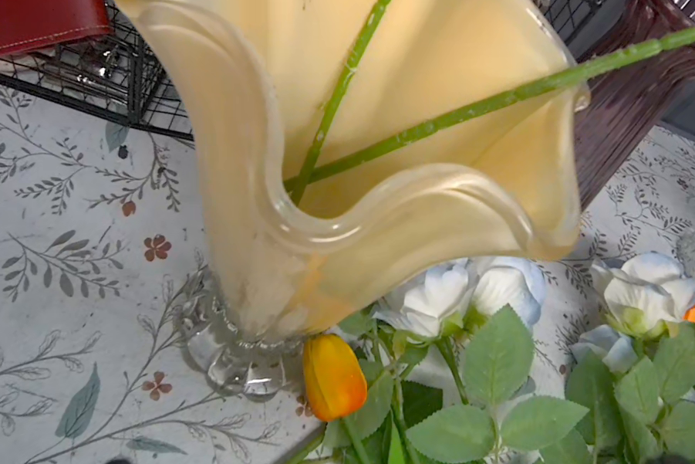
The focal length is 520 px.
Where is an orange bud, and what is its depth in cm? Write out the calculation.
Location: (335, 375)
Opposite edges: (305, 387), (358, 364)
Apparent size = √((358 - 305)² + (387 - 364)²) = 58 px
Actual size ≈ 3.1 cm
Distance = focal length · actual size / apparent size = 520 · 3.1 / 58 = 27.8 cm
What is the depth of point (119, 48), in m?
0.363
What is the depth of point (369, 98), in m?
0.233
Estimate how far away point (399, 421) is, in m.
0.301
